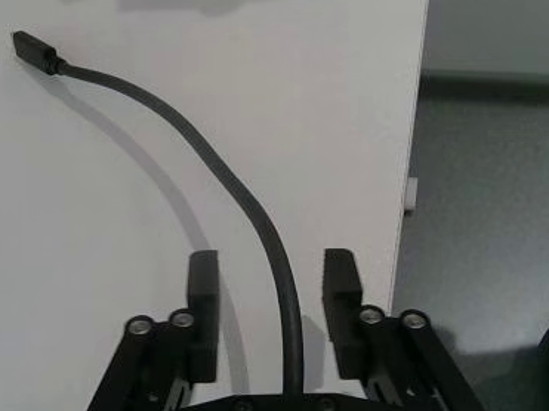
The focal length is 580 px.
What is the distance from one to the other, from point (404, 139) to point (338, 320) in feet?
0.29

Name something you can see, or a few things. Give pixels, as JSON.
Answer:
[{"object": "data cable", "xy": [289, 317]}]

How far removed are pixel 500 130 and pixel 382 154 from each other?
97.3 cm

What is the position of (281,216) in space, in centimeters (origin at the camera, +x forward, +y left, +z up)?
(21.2, -0.3, -0.4)

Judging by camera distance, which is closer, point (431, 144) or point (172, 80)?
point (172, 80)

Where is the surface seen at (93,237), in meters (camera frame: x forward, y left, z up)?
(0.218, 0.069, -0.012)

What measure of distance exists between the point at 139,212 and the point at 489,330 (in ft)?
2.88

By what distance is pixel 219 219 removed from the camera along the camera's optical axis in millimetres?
215

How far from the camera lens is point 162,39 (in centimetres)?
25.6

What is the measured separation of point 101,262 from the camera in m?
0.21

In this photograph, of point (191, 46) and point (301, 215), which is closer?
point (301, 215)

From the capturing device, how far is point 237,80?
0.24m

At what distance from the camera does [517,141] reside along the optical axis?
1.09 metres

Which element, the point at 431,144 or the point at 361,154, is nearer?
the point at 361,154

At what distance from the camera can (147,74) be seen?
249mm

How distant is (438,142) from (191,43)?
0.93 metres

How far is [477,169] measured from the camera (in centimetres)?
108.0

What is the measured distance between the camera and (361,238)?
0.672ft
